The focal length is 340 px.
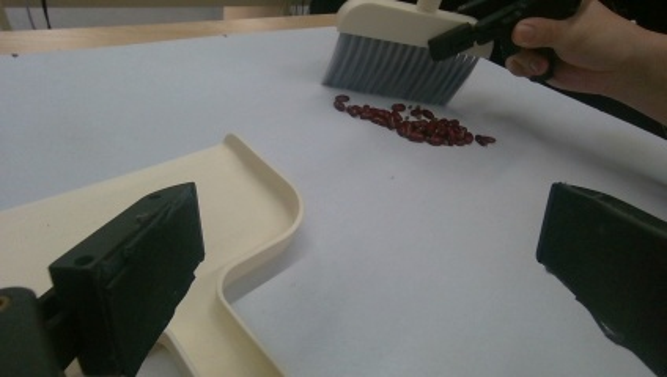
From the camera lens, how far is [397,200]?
25.2cm

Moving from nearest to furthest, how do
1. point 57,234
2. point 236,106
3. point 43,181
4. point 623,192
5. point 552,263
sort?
point 552,263 < point 57,234 < point 43,181 < point 236,106 < point 623,192

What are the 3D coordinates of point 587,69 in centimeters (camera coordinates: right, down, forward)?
(25.2, -11.8, 33.6)

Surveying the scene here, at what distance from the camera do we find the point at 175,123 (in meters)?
0.26

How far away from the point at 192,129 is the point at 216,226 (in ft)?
0.33

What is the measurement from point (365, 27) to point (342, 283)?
0.23 meters

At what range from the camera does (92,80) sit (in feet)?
0.92

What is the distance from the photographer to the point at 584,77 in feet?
1.13

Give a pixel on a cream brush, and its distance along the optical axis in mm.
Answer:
(401,54), 339 mm

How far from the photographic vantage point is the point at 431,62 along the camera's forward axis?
348 mm

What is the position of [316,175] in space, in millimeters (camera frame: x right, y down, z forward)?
(-12, -10, 253)

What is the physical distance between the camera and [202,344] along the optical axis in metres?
0.15

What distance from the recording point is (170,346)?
141 mm

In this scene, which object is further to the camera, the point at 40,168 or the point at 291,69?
the point at 291,69

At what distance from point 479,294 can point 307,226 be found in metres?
0.11

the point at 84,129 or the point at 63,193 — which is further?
the point at 84,129

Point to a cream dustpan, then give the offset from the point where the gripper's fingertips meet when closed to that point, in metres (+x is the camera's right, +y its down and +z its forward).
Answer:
(236,195), offset (-0.072, 0.002, 0.107)

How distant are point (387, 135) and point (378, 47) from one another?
89 mm

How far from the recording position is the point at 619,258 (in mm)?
70
